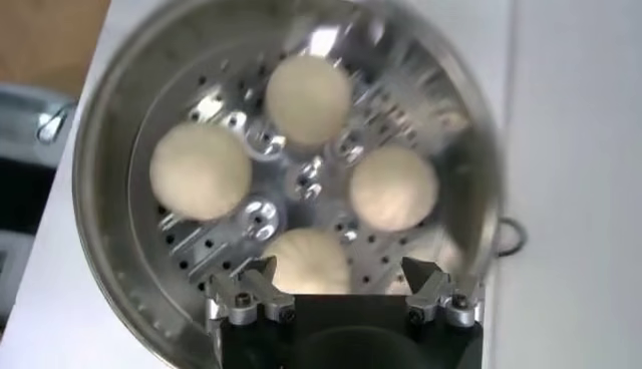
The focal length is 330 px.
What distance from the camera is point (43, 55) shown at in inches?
43.36

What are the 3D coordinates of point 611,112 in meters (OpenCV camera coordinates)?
(0.470, -0.120, 0.534)

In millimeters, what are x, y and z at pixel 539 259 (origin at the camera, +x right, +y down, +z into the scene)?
(314, 107, 477)

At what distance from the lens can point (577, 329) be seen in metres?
0.467

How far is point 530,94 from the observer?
0.500m

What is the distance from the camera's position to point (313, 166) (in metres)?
0.294

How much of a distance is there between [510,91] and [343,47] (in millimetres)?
369

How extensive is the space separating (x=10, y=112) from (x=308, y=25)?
1.030 m

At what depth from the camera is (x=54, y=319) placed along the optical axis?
36.2 cm

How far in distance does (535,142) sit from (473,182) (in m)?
0.315

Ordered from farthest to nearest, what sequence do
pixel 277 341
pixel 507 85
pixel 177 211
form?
pixel 507 85
pixel 177 211
pixel 277 341

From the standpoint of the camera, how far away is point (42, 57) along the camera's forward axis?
1.100m

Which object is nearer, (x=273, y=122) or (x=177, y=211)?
(x=177, y=211)

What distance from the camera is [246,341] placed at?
5.18 inches

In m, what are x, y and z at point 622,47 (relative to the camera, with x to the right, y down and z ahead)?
(0.507, -0.235, 0.556)

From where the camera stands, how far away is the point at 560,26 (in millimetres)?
532

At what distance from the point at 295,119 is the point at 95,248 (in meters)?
0.166

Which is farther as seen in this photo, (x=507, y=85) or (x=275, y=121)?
(x=507, y=85)

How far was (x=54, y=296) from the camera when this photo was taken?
366 mm

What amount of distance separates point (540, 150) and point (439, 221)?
12.47 inches

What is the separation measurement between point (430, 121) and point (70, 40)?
4.442ft

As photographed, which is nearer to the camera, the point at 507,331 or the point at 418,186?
the point at 418,186

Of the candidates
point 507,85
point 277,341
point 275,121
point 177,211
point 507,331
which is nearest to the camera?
point 277,341
